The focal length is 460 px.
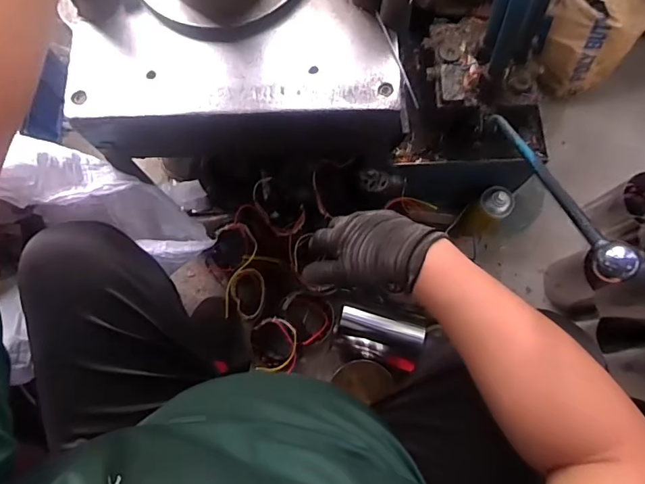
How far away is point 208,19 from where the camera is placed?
636mm

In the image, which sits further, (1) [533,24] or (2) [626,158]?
(2) [626,158]

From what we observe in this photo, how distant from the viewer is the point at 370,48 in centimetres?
63.7

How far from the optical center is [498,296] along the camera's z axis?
1.429 feet

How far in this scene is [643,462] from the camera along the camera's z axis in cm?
36.6

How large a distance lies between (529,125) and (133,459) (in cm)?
77.9

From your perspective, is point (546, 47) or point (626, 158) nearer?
point (546, 47)

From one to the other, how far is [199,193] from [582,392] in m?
0.764

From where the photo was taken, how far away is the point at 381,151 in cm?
75.8

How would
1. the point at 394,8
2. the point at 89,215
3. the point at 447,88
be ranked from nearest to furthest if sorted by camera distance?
the point at 394,8 → the point at 447,88 → the point at 89,215

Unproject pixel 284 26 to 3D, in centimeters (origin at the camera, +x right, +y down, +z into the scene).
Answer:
(-5.5, -30.5, 64.6)

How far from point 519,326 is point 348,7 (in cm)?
49.8

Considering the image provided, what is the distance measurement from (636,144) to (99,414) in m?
1.275

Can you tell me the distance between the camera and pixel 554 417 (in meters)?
0.392

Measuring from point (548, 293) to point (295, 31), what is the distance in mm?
754

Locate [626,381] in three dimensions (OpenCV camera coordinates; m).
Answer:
(0.470, 0.216, 0.705)

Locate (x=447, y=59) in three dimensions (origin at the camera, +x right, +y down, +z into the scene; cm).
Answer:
(19.9, -29.2, 72.8)

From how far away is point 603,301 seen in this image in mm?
815

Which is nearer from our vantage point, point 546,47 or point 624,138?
point 546,47

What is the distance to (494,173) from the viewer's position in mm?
949

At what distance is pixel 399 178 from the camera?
84.3 cm

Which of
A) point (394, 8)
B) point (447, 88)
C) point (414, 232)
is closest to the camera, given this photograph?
point (414, 232)

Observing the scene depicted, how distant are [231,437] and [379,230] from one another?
0.244m
